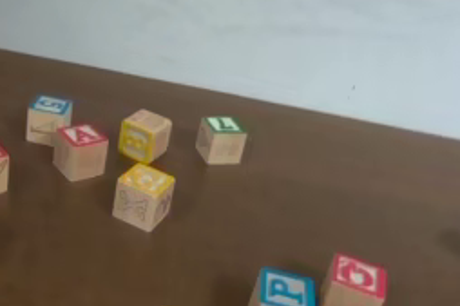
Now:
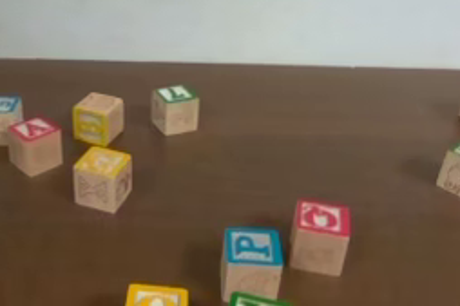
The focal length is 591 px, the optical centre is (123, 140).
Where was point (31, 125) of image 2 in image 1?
[80, 131]
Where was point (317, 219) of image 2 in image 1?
[353, 276]
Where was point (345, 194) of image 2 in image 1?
[379, 255]
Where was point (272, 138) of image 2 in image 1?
[313, 185]
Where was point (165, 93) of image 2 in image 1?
[214, 122]
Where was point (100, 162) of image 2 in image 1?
[144, 179]
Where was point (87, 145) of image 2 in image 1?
[132, 161]
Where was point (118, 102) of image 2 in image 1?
[167, 123]
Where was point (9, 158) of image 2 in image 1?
[53, 159]
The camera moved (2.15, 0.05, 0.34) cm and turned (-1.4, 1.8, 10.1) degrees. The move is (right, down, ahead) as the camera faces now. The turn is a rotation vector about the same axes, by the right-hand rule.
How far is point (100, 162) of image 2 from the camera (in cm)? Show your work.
Match in image 1: (144, 179)
Lens distortion: small
Without the rotation = (144, 179) rotated by (1.4, -1.8, -10.1) degrees = (131, 162)
Shift in x = 131 − 100 = 31 px
Pixels from centre = 131 − 123 = 8 px
Depth = (focal length × move right − pixels from centre × move ahead) ÷ shift = (591 × 2.15 − 8 × 0.34) ÷ 31 = (1270.65 − 2.72) ÷ 31 = 1267.93 ÷ 31 = 40.9 cm
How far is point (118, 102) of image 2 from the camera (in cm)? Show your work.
Match in image 1: (167, 123)
Lens distortion: small
Without the rotation = (167, 123) rotated by (1.4, -1.8, -10.1) degrees = (144, 103)
Shift in x = 144 − 118 = 26 px
Pixels from centre = 144 − 123 = 21 px
Depth = (focal length × move right − pixels from centre × move ahead) ÷ shift = (591 × 2.15 − 21 × 0.34) ÷ 26 = (1270.65 − 7.14) ÷ 26 = 1263.51 ÷ 26 = 48.6 cm
